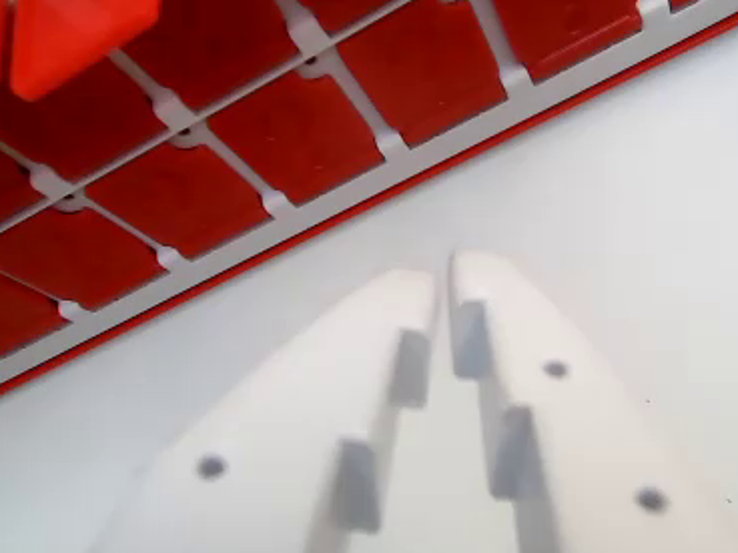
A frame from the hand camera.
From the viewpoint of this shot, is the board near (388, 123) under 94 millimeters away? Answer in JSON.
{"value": false}
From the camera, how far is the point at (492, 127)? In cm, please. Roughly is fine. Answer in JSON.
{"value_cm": 16}
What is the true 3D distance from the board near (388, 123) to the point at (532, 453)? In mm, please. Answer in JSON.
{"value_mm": 96}
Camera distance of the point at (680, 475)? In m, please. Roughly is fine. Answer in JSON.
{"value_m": 0.06}
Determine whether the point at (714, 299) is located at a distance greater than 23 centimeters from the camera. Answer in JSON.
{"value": false}
